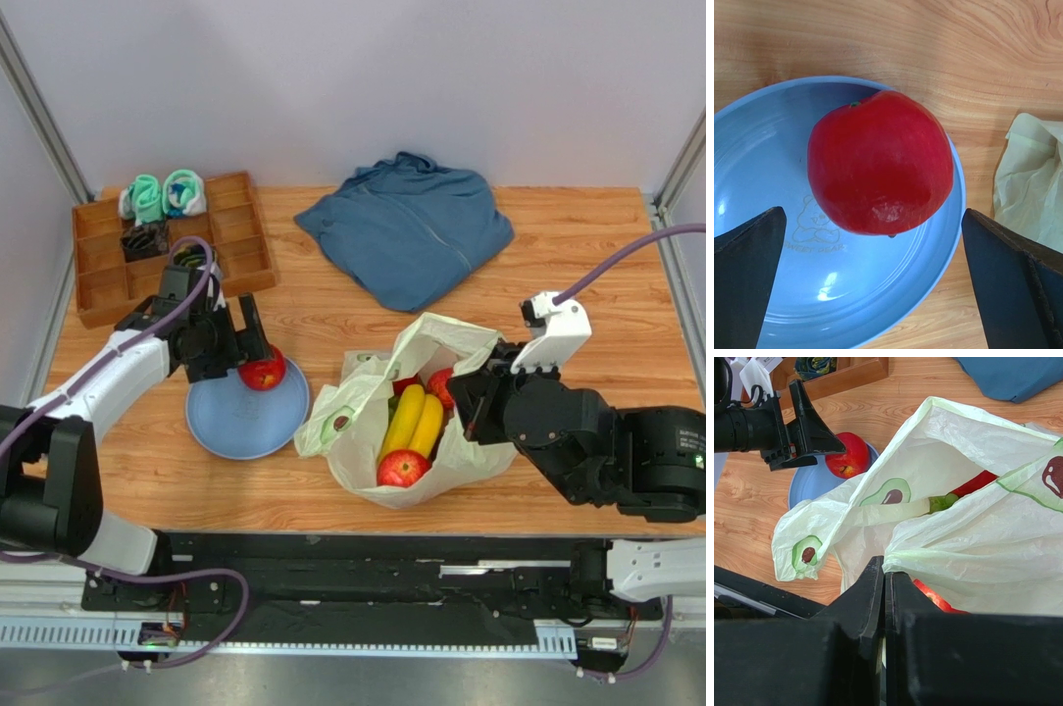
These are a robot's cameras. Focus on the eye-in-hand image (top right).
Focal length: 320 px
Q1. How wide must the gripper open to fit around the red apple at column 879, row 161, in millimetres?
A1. about 70 millimetres

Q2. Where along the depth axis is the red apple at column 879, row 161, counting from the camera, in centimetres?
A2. about 13.9 centimetres

